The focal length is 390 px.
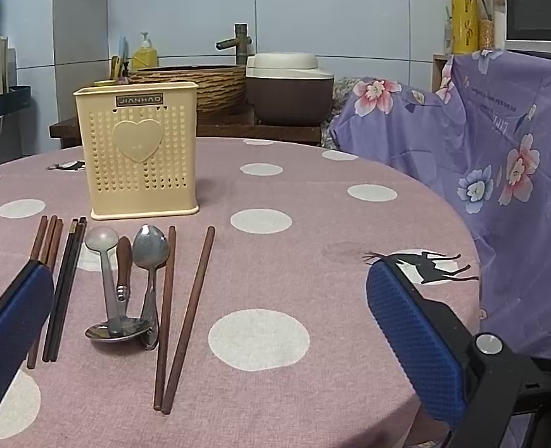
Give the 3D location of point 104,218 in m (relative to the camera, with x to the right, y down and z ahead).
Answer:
(-0.201, -0.002, 0.432)

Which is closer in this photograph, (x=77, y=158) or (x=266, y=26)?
(x=77, y=158)

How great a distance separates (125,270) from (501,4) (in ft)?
4.170

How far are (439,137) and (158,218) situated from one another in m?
0.801

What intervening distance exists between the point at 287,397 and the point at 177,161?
0.302 metres

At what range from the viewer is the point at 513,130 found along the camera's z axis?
0.800 meters

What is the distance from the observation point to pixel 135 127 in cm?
39.8

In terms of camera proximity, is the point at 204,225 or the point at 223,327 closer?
the point at 223,327

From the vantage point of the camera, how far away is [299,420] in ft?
0.672

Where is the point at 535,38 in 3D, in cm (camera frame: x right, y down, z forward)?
(72.4, -43.5, 78.4)

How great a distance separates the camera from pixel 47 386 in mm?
201

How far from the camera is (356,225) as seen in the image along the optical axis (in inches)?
17.50

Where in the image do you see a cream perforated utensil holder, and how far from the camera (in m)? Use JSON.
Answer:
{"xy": [144, 151], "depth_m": 0.414}

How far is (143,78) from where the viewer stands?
0.977m

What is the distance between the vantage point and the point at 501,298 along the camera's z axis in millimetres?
730

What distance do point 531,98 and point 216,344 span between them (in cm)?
85.6

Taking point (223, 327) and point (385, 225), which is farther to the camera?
point (385, 225)

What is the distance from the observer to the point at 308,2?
4.072 ft

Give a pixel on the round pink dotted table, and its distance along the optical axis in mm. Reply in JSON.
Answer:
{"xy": [272, 388], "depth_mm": 227}
